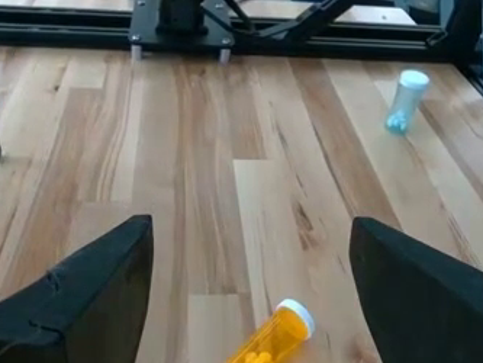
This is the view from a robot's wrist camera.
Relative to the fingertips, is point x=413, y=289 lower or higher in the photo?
lower

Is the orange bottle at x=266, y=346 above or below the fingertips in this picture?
below

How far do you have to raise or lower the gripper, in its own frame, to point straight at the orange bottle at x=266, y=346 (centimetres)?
14.9 down

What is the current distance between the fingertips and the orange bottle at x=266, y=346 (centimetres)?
20.0

